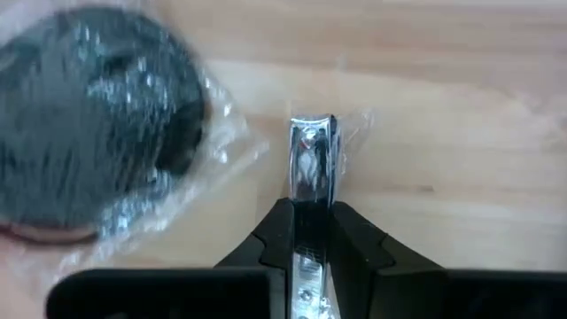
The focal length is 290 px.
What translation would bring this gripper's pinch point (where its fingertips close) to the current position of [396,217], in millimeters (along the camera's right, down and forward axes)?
(33, 3, 0)

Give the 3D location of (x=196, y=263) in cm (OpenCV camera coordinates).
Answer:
(-3.4, 4.0, 11.1)

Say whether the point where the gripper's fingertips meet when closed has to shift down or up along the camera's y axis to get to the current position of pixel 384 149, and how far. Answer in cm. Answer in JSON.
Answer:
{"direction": "up", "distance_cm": 2.3}

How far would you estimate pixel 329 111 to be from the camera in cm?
10.5

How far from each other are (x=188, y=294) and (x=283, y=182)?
74 mm

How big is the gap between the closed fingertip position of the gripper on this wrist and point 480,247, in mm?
68

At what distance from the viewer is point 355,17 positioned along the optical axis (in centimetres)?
10.1

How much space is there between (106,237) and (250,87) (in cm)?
7.8

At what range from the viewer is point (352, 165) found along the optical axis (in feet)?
0.35

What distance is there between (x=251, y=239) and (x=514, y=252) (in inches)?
4.18

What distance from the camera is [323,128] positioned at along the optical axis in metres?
0.10

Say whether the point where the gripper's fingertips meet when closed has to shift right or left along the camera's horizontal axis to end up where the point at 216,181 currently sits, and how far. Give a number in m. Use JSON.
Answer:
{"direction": "left", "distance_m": 0.035}

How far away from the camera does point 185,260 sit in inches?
4.38

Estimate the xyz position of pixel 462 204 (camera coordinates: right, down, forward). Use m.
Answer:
(0.068, 0.017, 0.109)

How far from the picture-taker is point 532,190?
108 mm

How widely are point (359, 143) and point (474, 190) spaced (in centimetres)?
4.8

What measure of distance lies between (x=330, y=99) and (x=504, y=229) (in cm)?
8.4

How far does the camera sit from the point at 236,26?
10.1 cm

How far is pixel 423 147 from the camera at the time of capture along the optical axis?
0.349 ft

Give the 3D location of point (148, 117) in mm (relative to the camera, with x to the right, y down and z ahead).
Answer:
(-45, -14, 95)

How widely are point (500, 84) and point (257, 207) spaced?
10.0 centimetres

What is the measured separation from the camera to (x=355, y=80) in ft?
0.34
